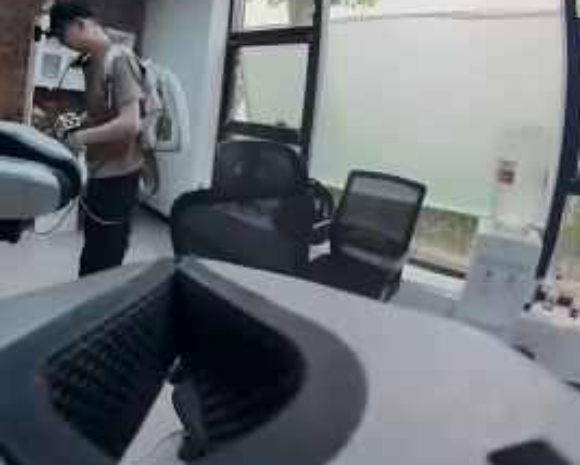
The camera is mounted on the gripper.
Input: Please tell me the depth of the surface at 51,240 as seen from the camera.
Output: It's roughly 236.5cm from the lens.
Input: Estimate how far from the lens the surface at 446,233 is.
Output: 242.8cm, roughly.
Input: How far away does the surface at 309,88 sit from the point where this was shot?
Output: 255.1cm from the camera.
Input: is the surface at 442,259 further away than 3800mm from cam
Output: no
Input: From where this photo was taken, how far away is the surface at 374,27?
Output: Somewhere near 220.3cm.
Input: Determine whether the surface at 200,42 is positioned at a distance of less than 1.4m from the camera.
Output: no
